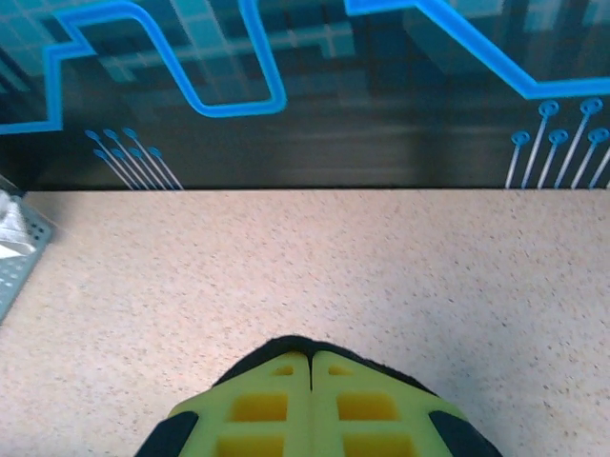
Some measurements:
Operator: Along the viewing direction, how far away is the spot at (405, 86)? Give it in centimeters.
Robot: about 39.0 cm
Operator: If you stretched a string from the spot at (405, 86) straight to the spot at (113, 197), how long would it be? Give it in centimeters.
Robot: about 53.9 cm
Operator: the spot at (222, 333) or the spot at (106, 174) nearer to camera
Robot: the spot at (222, 333)
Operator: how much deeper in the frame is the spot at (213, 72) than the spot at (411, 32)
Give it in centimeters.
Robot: about 8.4 cm
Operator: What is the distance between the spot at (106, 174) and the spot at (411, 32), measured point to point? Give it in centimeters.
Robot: about 55.5 cm
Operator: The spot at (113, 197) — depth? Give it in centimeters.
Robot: about 67.0 cm
